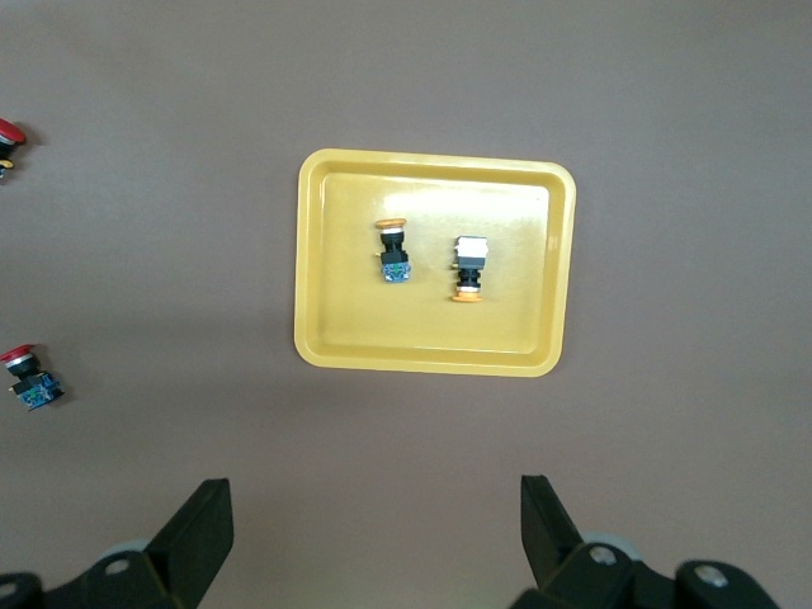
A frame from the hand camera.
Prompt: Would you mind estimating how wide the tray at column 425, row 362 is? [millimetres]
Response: 332

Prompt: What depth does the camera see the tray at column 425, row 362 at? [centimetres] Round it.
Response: 62

